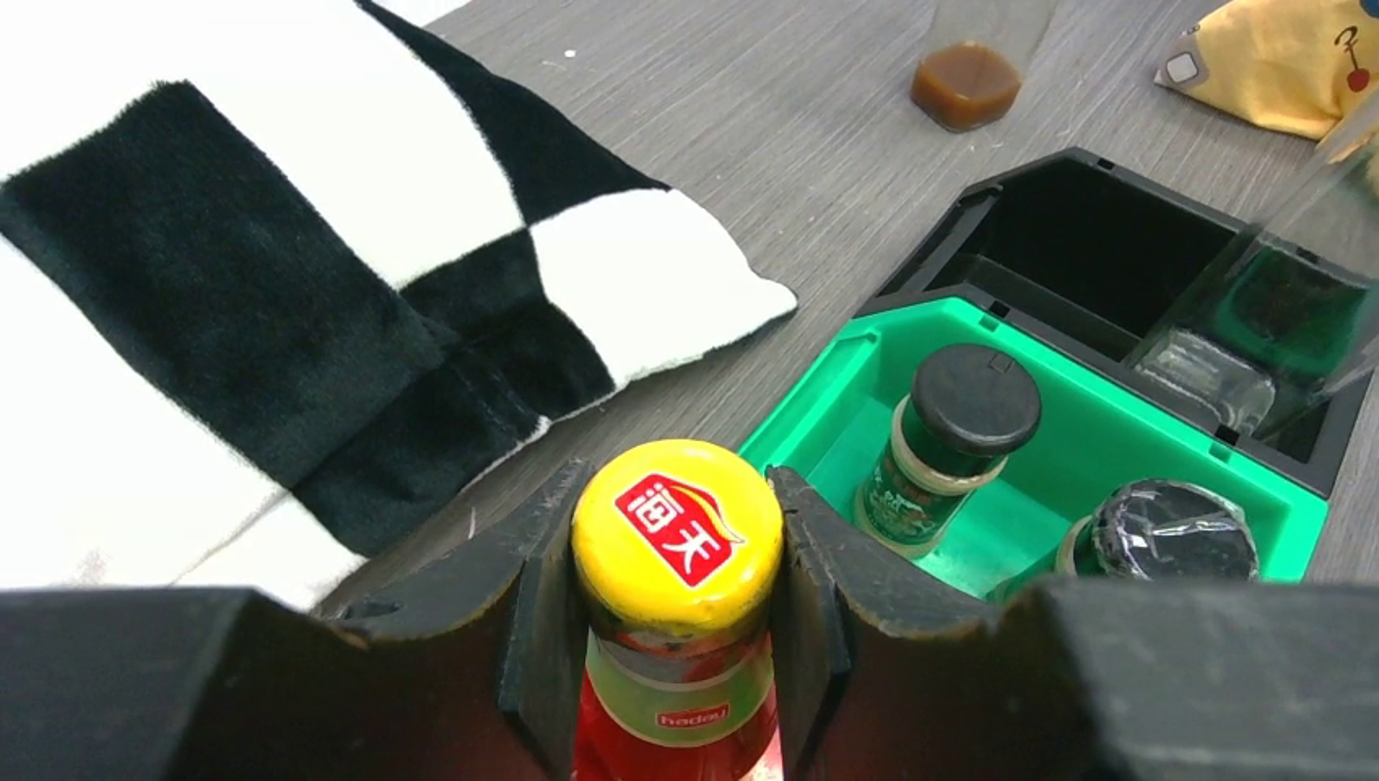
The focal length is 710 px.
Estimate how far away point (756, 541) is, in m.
0.105
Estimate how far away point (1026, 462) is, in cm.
30.2
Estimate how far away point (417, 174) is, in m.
0.229
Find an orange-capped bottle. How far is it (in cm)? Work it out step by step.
Pixel: (677, 529)
Edge pixels: (591, 610), (765, 610)
Span in the image = 765 - 591 = 174 px
Actual span ≈ 2.6 cm
Depth = focal length * actual span / span in the image = 710 * 2.6 / 174 = 10.6 cm
